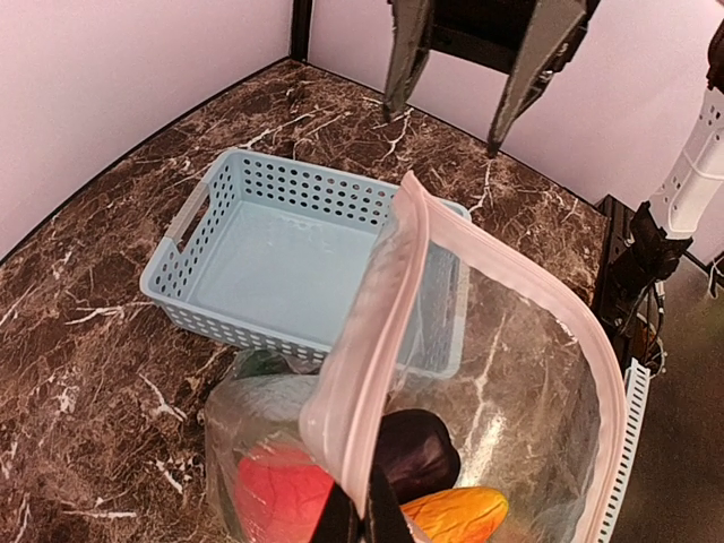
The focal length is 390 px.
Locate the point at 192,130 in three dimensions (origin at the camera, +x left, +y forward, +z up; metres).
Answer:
(0.259, 0.566, 0.231)

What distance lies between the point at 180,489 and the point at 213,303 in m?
0.200

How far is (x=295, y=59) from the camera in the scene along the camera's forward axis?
0.769 meters

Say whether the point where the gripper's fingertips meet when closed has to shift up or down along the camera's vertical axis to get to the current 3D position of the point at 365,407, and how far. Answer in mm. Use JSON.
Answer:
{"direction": "up", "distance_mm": 24}

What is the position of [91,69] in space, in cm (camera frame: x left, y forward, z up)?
(36.3, 40.3, 28.3)

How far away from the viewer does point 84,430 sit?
30.8 cm

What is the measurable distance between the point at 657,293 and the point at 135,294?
0.738 metres

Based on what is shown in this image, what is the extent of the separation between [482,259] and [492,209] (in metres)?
0.446

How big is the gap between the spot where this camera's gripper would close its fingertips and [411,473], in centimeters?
13.4

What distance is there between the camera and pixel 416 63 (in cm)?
14.5

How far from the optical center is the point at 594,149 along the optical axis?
0.590 m

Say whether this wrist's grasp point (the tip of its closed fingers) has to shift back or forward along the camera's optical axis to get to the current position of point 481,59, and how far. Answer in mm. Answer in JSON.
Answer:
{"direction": "forward", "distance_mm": 86}

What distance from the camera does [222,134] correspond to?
22.39 inches

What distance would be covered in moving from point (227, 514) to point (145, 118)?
0.579 metres

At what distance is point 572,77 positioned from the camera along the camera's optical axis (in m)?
0.527

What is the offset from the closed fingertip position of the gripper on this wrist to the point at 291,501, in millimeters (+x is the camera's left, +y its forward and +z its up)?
(32, 70, -55)

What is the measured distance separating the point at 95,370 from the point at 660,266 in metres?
0.682

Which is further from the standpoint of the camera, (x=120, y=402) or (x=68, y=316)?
(x=68, y=316)

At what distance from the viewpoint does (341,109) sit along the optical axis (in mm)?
642

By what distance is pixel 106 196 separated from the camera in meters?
0.472

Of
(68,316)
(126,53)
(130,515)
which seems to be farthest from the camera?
(126,53)

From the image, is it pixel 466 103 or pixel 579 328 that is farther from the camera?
pixel 466 103

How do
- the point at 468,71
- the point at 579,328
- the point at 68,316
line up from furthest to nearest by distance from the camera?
the point at 468,71, the point at 68,316, the point at 579,328

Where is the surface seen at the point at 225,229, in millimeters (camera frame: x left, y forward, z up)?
(156, 461, 54)

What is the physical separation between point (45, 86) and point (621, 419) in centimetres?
63.7

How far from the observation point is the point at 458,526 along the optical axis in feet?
0.543
